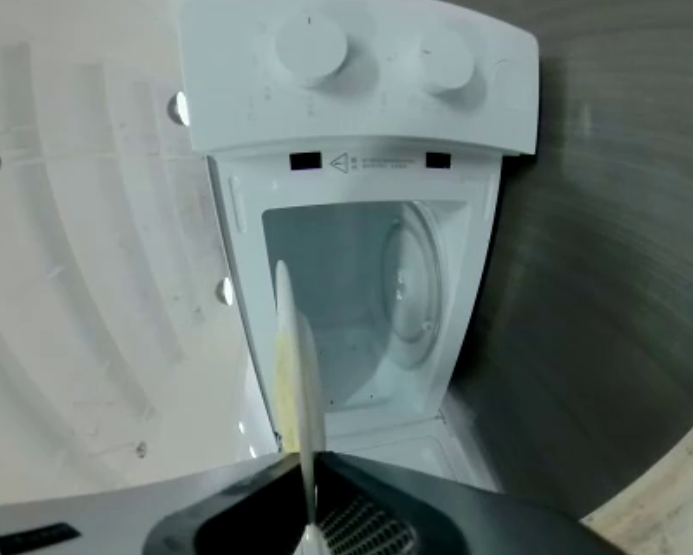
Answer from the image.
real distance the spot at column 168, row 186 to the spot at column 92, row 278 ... 2.8 m
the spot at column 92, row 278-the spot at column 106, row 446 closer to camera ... the spot at column 106, row 446
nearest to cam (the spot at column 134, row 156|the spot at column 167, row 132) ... the spot at column 134, row 156
